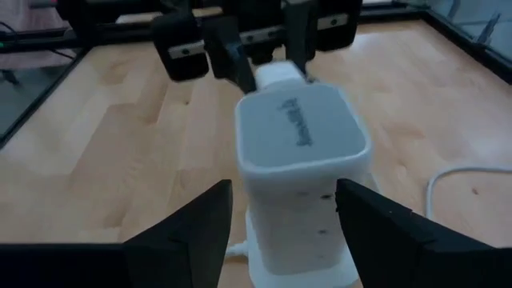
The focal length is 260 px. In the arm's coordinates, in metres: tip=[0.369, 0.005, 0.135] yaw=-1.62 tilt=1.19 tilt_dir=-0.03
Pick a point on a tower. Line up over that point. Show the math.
Tower: at (304, 152)
Spot straight below the gripper: (282, 188)
Offset right in the image ~ 0.009 m
Offset up in the image ~ 0.013 m
Image right, in the arm's axes = (cos(yaw), sin(yaw)) = (cos(-1.62), sin(-1.62)) = (-0.049, -0.999)
Image up, in the arm's axes = (-sin(yaw), cos(yaw)) = (0.999, -0.049)
Move = offset right * image right + offset up * image up = 0.009 * (-0.049, -0.999) + 0.013 * (0.999, -0.049) = (0.013, -0.010) m
Goal = tip + move = (0.369, 0.005) + (0.013, -0.010) = (0.382, -0.005) m
Length of the move = sqrt(0.013**2 + (-0.010)**2) = 0.016 m
Lined up before the move (within 0.02 m)? 0.016 < 0.02, so yes
